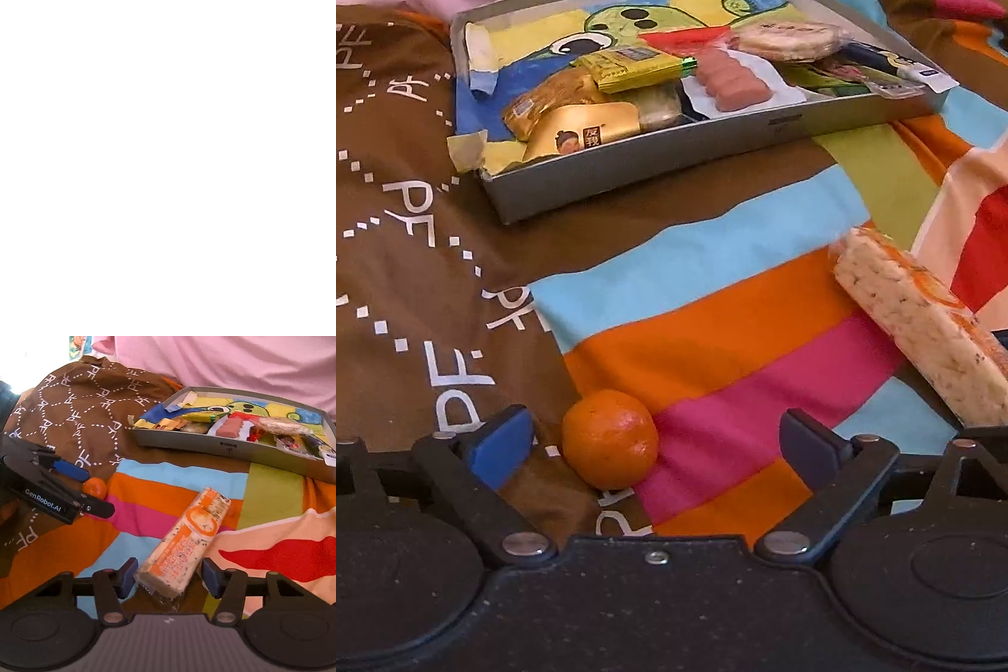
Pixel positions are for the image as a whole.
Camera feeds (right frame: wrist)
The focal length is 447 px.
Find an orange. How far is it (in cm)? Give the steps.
Location: (610, 446)
Opposite edges: (578, 401), (644, 478)
Size in the image = √((644 − 578)² + (478 − 401)²) = 101 px
Real size ≈ 3.6 cm
Depth = focal length × real size ÷ size in the image = 447 × 3.6 ÷ 101 = 15.9 cm
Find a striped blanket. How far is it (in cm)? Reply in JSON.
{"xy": [710, 327], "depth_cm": 18.9}
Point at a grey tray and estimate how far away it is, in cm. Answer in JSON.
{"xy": [652, 165], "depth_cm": 22.5}
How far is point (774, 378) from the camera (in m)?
0.183
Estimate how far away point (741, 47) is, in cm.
27.6
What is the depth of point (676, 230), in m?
0.219
